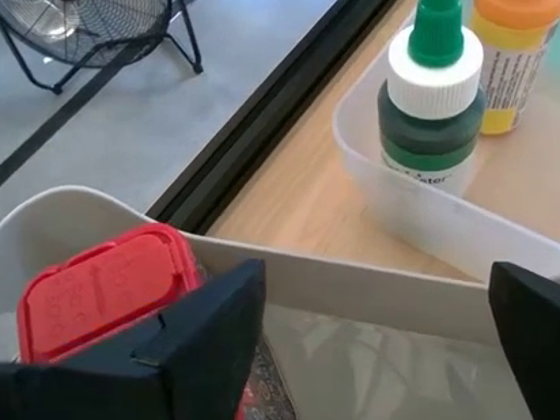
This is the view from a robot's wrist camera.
Prompt: A shout from the camera bounces off each object. Which of the red-capped jar or the orange bottle located at 521,36 sends its echo back quicker?
Response: the red-capped jar

Prompt: Would choosing the red-capped jar be an error if the request was for whichever of the red-capped jar and the orange bottle located at 521,36 is further right in the image?
Response: yes

Prompt: If a finger tracing straight across the picture must touch the orange bottle located at 521,36 before the green bottle located at 431,90, does it start from the right or left?
Response: right

Prompt: Cropping slivers off the image's upper edge, which object is lost sooner, the red-capped jar or the orange bottle located at 521,36?
Response: the orange bottle

Prompt: If a scanner moves across this frame right to left, which of the red-capped jar or the green bottle located at 431,90 gets scanned earlier?
Response: the green bottle

Prompt: If something moved straight from the lens to each object at the same pace, which trip, to the orange bottle located at 521,36 or the red-capped jar, would be slower?
Response: the orange bottle

